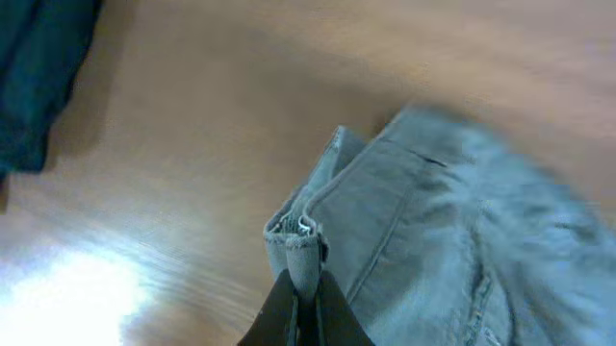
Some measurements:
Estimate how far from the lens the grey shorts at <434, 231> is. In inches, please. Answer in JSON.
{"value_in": 10.7}
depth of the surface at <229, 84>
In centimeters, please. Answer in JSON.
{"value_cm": 31.3}
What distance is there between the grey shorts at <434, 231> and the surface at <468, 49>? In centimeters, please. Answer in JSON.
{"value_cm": 16.5}
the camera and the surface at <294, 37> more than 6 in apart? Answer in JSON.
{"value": true}
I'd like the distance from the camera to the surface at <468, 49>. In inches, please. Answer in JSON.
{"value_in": 10.9}
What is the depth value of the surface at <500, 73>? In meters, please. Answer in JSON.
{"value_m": 0.271}
